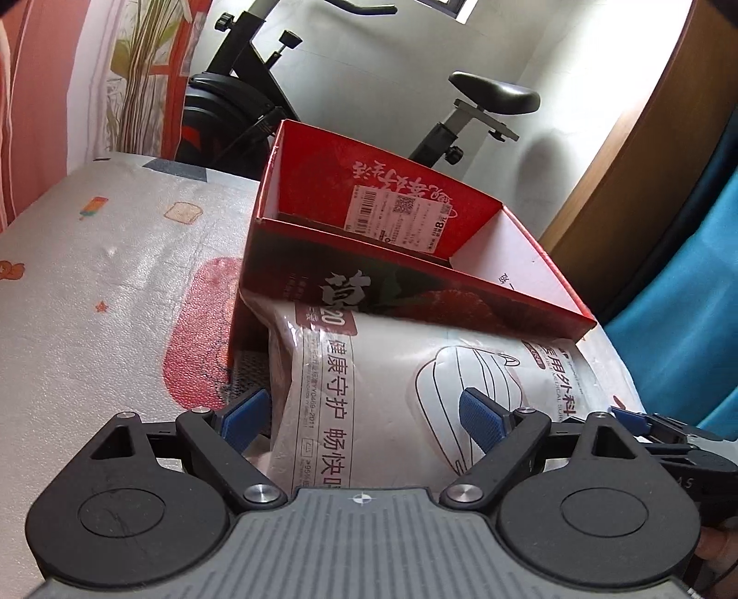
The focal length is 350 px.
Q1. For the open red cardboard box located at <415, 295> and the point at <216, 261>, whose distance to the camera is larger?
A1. The point at <216, 261>, by depth.

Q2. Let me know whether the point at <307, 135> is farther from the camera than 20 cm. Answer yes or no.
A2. Yes

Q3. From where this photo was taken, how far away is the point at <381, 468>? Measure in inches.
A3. I'd say 5.0 in.

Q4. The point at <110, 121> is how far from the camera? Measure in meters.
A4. The point at <110, 121> sits about 0.358 m away.

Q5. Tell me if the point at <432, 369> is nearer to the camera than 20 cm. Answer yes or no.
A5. Yes

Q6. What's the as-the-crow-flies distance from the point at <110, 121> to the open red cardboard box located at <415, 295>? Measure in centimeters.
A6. I get 52.2 cm.

